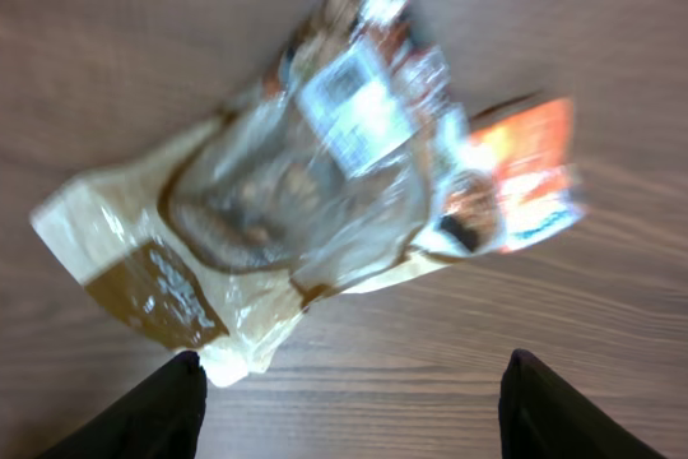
The barcode label @ 349,106 is how far from the camera? 196 millimeters
Judging by the image, how wide do you think the barcode label @ 349,106 is? 40 millimeters
Estimate depth: the packet @ 326,191. 212 millimeters
